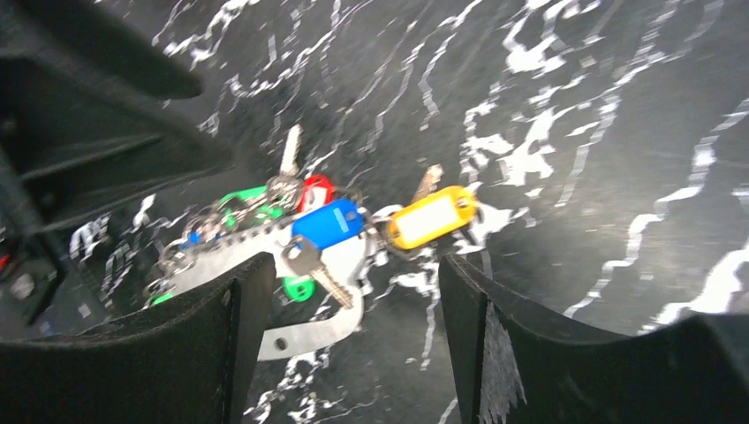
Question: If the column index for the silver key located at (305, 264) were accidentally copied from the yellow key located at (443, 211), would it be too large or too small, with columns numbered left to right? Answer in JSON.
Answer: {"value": "too large"}

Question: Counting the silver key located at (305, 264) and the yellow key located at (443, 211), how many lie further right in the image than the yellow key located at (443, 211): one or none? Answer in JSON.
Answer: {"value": "none"}

